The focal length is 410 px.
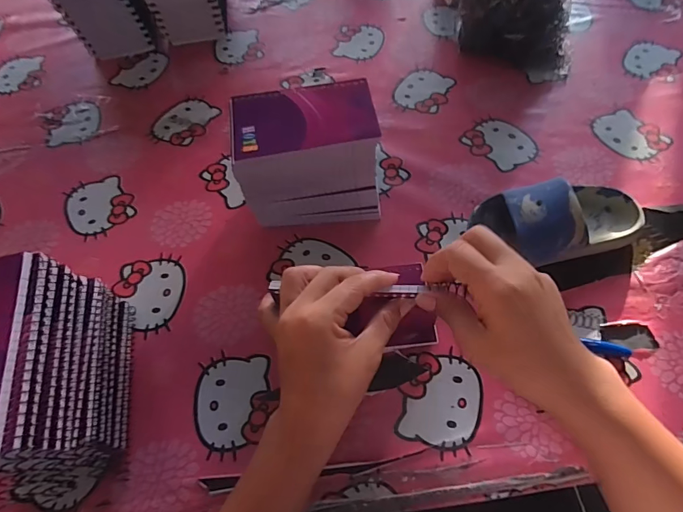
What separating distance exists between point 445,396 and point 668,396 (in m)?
0.19

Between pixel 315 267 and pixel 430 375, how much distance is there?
152 millimetres

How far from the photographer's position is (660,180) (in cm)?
45.2

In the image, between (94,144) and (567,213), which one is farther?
(94,144)

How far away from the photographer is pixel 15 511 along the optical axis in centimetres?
33.9

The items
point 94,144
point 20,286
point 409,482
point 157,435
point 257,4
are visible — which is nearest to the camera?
point 20,286

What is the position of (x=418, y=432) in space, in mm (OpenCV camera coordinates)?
(65, 150, 343)

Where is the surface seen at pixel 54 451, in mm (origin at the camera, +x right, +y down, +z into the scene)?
(-182, 125, 268)

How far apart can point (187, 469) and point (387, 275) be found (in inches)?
9.16

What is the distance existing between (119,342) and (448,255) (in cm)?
30.4

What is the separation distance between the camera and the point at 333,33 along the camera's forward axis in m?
0.62

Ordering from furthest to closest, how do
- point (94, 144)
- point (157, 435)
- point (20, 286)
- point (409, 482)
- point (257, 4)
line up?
1. point (257, 4)
2. point (94, 144)
3. point (157, 435)
4. point (409, 482)
5. point (20, 286)

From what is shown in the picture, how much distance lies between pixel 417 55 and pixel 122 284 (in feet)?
1.59

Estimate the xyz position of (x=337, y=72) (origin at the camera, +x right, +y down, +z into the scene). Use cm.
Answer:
(-0.4, -25.7, 57.8)

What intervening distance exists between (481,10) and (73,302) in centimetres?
54.7

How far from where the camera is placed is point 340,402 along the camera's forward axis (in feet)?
0.84

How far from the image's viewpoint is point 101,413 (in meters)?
0.33

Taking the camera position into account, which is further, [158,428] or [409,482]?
[158,428]

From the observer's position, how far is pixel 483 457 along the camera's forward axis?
1.078 ft

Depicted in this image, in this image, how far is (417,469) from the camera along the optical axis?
0.33 m

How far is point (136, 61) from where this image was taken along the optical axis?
0.61 meters

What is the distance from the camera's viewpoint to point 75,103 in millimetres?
579

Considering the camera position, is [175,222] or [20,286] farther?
[175,222]
